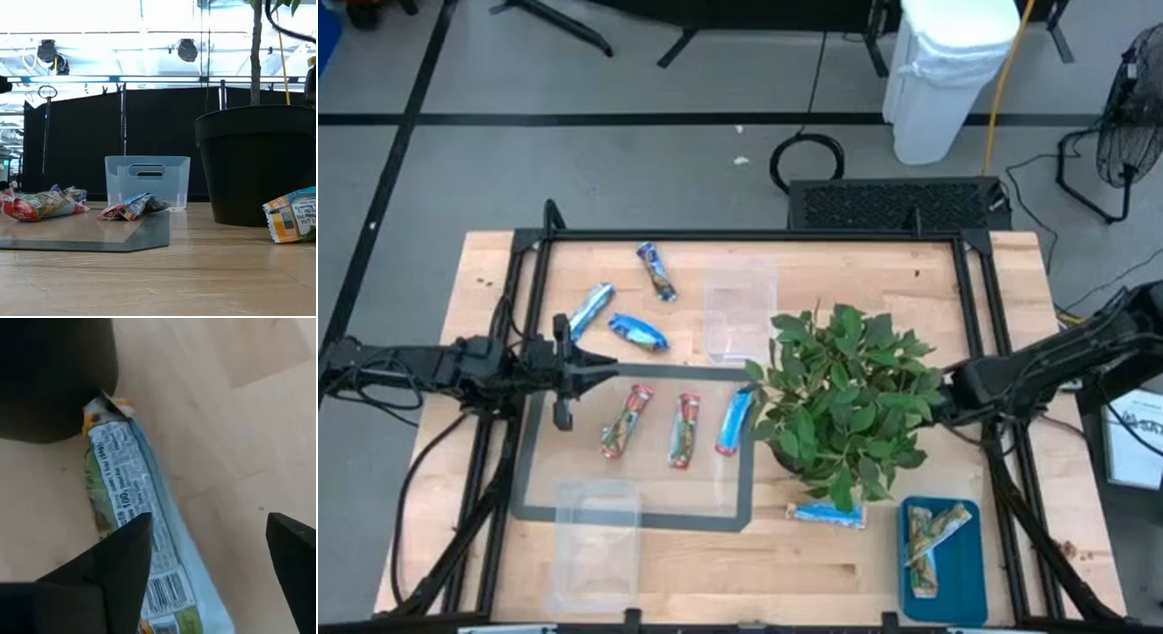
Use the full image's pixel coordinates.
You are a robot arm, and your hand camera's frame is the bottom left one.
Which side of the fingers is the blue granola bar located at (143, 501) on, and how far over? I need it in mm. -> From here, 27 millimeters to the left.
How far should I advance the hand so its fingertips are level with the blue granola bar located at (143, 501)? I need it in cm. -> Looks like 1.5 centimeters.
